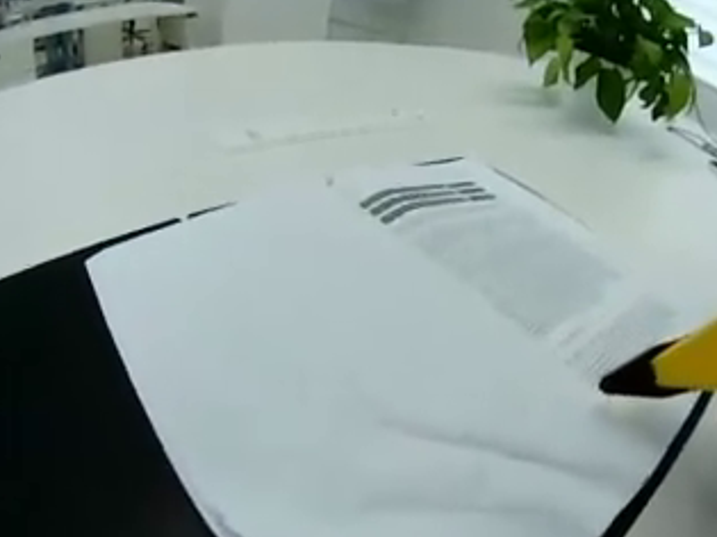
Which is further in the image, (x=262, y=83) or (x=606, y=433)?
(x=262, y=83)

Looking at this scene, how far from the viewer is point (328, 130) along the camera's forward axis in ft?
1.663

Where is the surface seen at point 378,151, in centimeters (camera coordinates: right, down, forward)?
(2.0, -11.8, 47.4)

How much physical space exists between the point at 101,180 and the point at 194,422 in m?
0.278

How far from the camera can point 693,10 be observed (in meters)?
1.706

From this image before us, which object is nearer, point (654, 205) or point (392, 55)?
point (654, 205)

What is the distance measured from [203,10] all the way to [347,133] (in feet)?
8.690

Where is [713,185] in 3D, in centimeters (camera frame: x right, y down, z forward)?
(64.4, -17.9, 69.8)

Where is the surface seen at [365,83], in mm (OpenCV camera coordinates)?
(10, -298, 730)

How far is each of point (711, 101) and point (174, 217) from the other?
2515 millimetres

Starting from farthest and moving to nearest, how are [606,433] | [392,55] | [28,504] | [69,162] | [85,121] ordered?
[392,55] → [85,121] → [69,162] → [606,433] → [28,504]

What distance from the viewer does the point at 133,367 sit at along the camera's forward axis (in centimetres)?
20.9

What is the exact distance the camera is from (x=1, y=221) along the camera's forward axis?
308 mm

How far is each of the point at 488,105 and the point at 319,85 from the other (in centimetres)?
27.0

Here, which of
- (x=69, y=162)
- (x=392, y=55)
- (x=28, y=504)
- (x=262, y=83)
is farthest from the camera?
(x=392, y=55)

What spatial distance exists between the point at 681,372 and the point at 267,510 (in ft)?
0.520

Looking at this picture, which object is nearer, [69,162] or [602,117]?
[69,162]

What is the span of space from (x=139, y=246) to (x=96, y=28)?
4.880 metres

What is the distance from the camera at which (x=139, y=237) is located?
29.8 centimetres

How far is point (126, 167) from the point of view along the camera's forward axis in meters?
0.394

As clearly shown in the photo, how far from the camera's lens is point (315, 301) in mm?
259

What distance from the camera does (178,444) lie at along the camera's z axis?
0.584ft

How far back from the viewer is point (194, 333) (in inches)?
9.10
